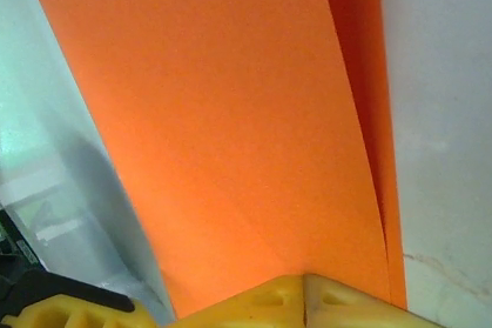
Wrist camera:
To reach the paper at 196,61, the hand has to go left.
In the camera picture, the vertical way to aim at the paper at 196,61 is up.
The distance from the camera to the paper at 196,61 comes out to 3.6 inches.
